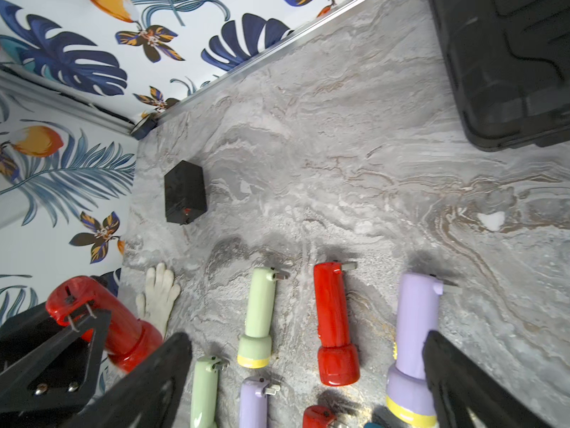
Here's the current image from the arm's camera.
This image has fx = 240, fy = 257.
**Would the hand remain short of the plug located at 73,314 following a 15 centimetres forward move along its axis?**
no

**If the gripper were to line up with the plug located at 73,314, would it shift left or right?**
left

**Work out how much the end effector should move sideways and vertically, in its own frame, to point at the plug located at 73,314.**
20.1 centimetres to the left and 7.7 centimetres down

